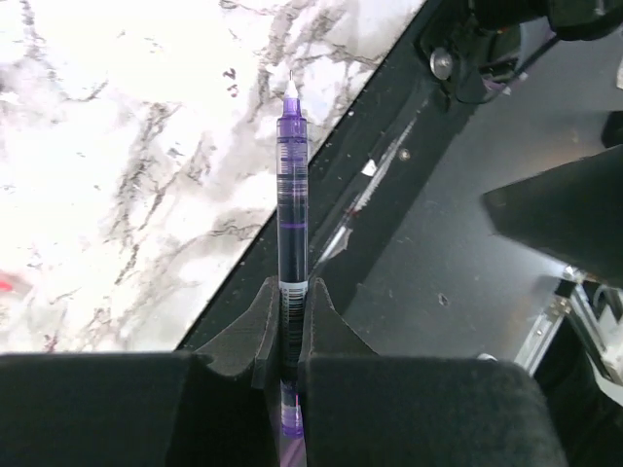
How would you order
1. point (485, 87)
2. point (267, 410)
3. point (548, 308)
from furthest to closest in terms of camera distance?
point (548, 308) → point (485, 87) → point (267, 410)

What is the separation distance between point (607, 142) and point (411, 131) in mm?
450

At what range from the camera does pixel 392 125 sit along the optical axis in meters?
0.37

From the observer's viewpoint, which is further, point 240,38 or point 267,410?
point 240,38

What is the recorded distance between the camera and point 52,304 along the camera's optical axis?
0.24 meters

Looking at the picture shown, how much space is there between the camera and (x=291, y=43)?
0.968 ft

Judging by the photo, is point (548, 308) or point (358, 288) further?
point (548, 308)

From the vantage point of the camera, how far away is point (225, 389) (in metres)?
0.04

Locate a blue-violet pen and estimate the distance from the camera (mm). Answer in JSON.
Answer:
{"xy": [292, 185], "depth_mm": 117}

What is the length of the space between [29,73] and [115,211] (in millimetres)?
90

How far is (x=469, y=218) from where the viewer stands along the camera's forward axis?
466 mm

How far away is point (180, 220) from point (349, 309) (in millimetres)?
193

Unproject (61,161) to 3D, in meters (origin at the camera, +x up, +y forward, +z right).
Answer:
(0.047, 0.231, -0.155)

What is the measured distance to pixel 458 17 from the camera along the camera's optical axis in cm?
37.7

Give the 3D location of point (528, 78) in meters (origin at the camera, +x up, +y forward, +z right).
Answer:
(0.199, 0.469, 0.265)

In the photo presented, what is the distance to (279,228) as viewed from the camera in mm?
121

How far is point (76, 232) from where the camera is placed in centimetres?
24.3

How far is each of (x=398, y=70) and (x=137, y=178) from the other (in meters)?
0.25
